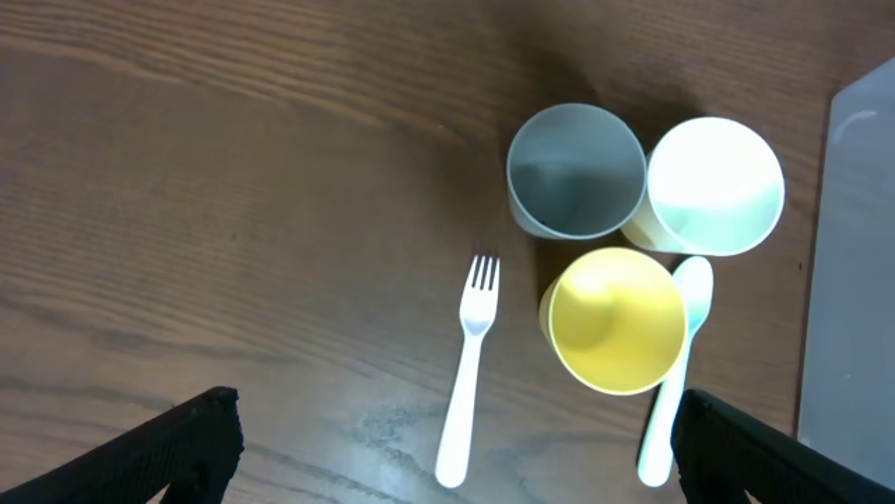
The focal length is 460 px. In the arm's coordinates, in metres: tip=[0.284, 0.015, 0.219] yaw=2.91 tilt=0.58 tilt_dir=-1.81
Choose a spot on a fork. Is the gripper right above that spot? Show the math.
Fork: at (480, 291)
Where the gripper would land: (447, 338)
Error right in the picture ≈ 0.023 m
Error up in the picture ≈ 0.033 m
Picture right, in the arm's axes = (cos(yaw), sin(yaw)) = (cos(2.91), sin(2.91)) = (-0.973, 0.230)
Picture up, in the arm's axes = (-sin(yaw), cos(yaw)) = (-0.230, -0.973)
Move = error right × picture right + error up × picture up = 0.023 × (-0.973, 0.230) + 0.033 × (-0.230, -0.973) = (-0.030, -0.027) m
Target = tip + move = (0.284, 0.015) + (-0.030, -0.027) = (0.254, -0.012) m
Length of the move = √((-0.030)² + (-0.027)²) = 0.040 m
Lined up (within 0.02 m)? 0.040 ≥ 0.02, so no
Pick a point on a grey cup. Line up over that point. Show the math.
Grey cup: at (576, 161)
Where the gripper would land: (447, 338)
Error right in the picture ≈ 0.087 m
Error up in the picture ≈ 0.121 m
Picture right, in the arm's axes = (cos(yaw), sin(yaw)) = (cos(2.91), sin(2.91)) = (-0.973, 0.230)
Picture up, in the arm's axes = (-sin(yaw), cos(yaw)) = (-0.230, -0.973)
Move = error right × picture right + error up × picture up = 0.087 × (-0.973, 0.230) + 0.121 × (-0.230, -0.973) = (-0.112, -0.098) m
Target = tip + move = (0.284, 0.015) + (-0.112, -0.098) = (0.172, -0.083) m
Length of the move = √((-0.112)² + (-0.098)²) = 0.149 m
Lined up already (within 0.02 m)? 0.149 ≥ 0.02, so no
